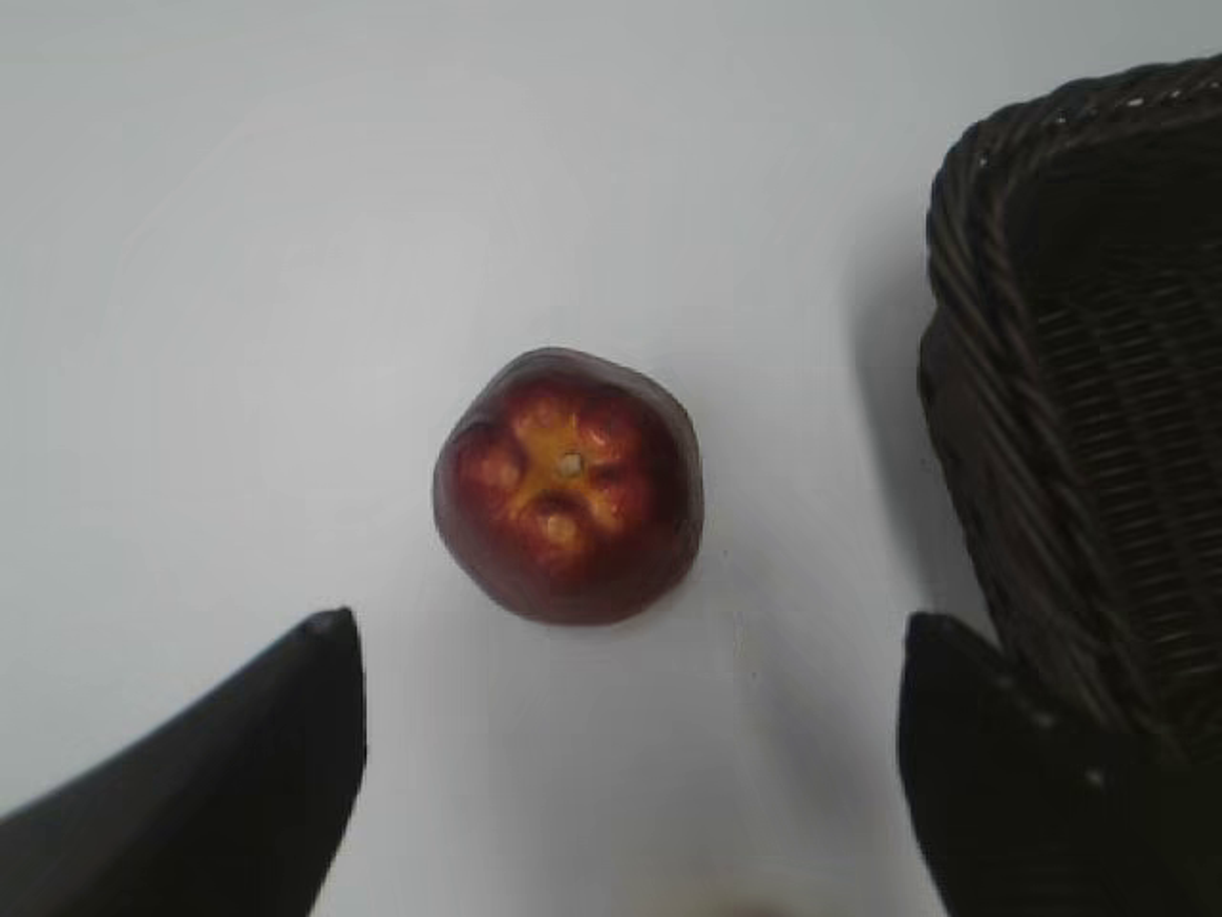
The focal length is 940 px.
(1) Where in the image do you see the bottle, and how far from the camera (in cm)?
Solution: no bottle in view
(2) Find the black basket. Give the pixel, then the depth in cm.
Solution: (1070, 383), 32 cm
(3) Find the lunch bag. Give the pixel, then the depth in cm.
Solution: no lunch bag in view
